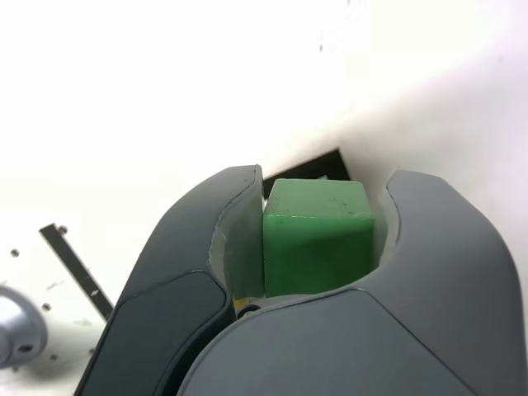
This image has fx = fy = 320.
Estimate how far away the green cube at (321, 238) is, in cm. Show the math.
True size ~ 3.6 cm
Endpoints: (263, 238), (373, 238)
Apparent size = 373 - 263 = 110 px
Depth = focal length * true size / apparent size = 320 * 3.6 / 110 = 10.5 cm
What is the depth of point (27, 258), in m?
0.32
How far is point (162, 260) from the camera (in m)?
0.08
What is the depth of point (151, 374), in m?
0.06
